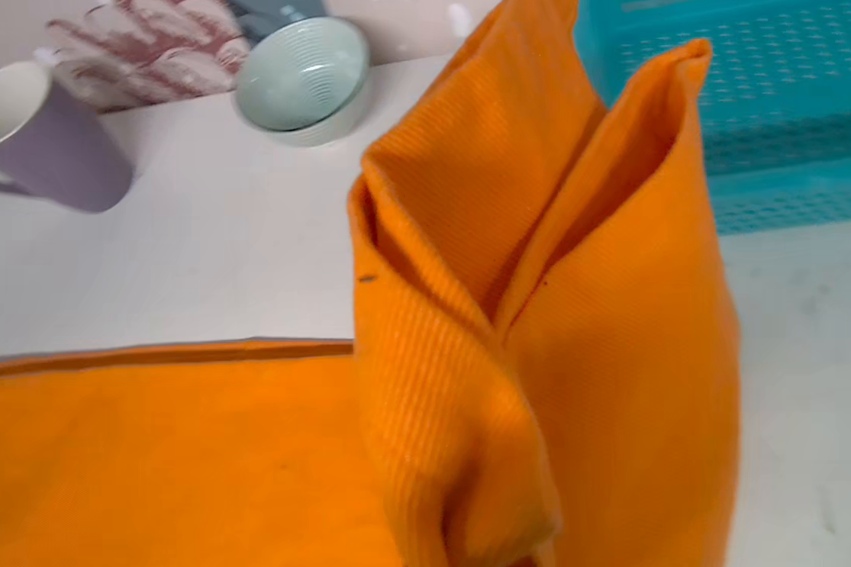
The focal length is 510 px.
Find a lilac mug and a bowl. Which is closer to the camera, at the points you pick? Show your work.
Lilac mug: at (44, 135), depth ≈ 38.9 cm
Bowl: at (304, 75), depth ≈ 45.5 cm
Compare the depths: 38.9 < 45.5
Answer: lilac mug
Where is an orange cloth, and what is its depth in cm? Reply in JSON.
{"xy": [70, 545], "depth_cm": 33.3}
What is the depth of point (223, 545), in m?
0.32
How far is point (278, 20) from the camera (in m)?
0.47
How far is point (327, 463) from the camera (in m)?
0.33
